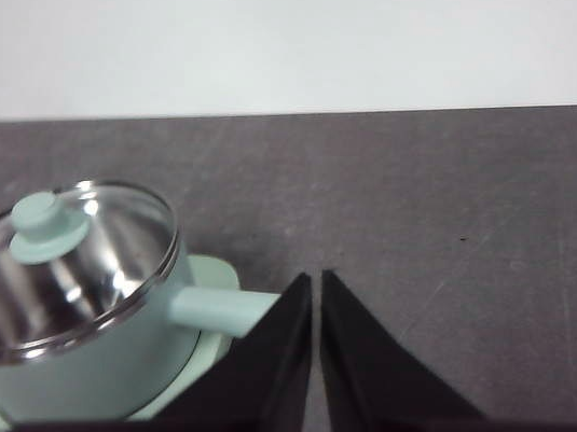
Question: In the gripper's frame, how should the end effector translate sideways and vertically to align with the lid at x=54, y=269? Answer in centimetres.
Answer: left: 19.6, down: 13.0

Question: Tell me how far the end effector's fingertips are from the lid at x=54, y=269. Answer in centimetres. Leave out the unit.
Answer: 31.7

